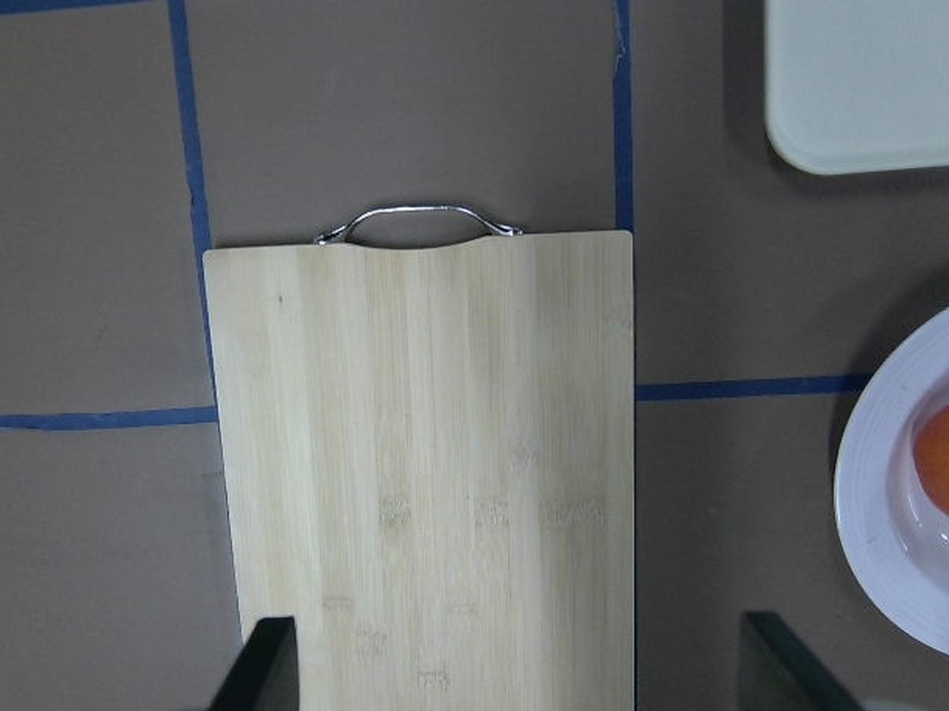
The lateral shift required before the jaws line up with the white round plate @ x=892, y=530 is 236 mm to the right.
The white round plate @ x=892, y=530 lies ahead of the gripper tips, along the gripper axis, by 243 mm.
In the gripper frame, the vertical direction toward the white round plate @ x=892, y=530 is down.
